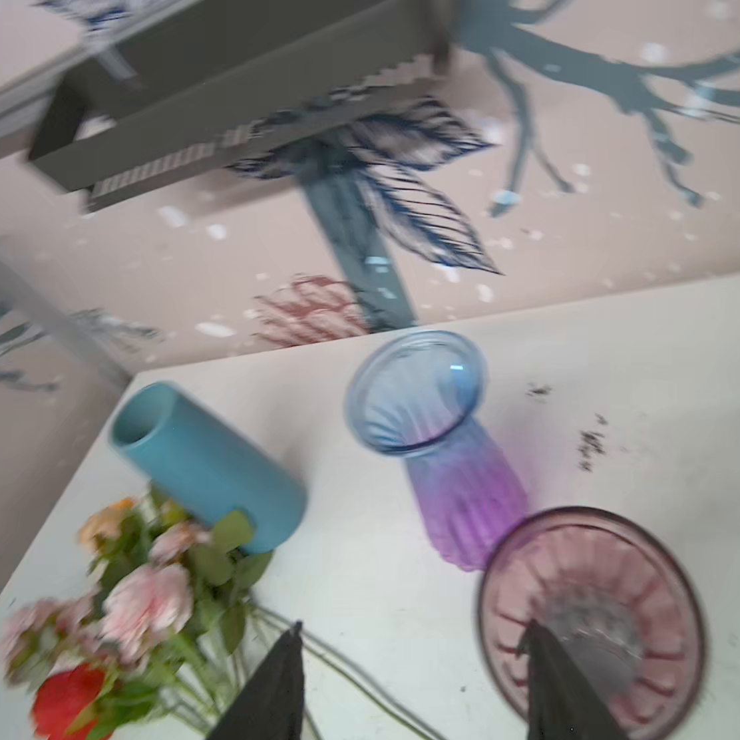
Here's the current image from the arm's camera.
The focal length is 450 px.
Is the teal cylinder vase within 200 mm of the gripper's fingertips in a straight line? Return a boolean.
Answer:
false
which direction does the pink flower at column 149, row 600 need to go to line up with the gripper, right or left as seen in the picture?
Answer:
right
To place the teal cylinder vase at the pink flower, would a person move it down or up in the picture?
Answer:
down
